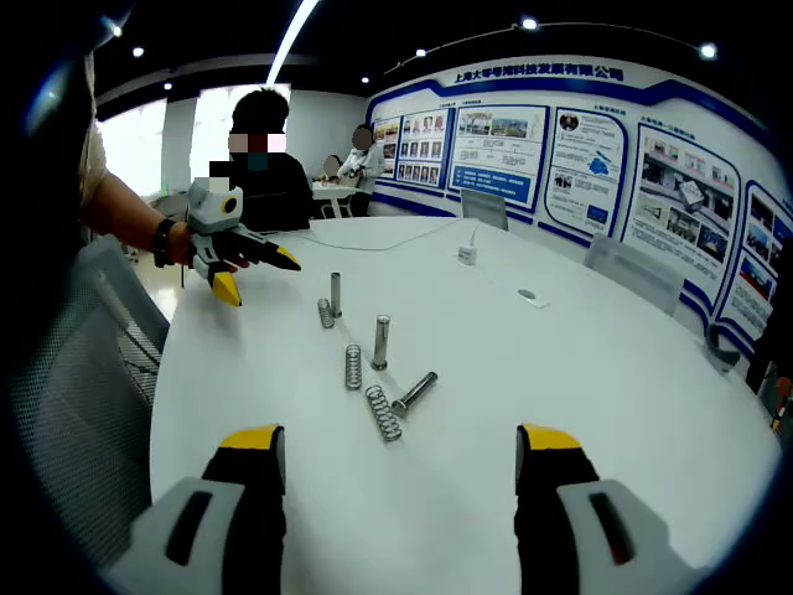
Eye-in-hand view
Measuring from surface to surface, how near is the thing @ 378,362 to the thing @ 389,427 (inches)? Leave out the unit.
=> 1.0
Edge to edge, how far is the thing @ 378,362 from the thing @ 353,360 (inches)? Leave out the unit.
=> 0.4
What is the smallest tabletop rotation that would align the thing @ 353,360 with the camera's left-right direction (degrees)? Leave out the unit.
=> 84
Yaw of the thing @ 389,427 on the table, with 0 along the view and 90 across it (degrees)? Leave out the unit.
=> 26
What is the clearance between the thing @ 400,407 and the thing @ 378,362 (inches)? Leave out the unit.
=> 1.6
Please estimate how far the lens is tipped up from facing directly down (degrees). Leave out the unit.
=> 63
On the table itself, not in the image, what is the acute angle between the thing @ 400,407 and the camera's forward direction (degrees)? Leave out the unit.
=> 42
